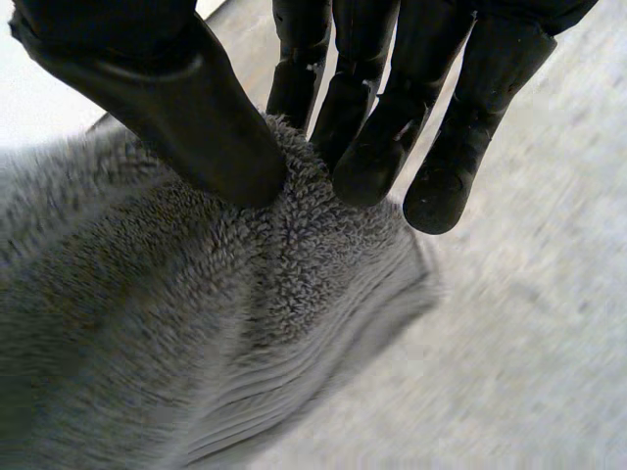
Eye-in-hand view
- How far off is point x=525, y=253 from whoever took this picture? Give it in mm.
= 574
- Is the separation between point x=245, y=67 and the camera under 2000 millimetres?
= Yes
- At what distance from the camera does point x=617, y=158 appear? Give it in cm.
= 59.0
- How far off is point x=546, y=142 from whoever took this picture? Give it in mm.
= 623
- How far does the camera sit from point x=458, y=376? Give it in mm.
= 537
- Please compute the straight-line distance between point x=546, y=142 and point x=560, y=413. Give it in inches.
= 16.0
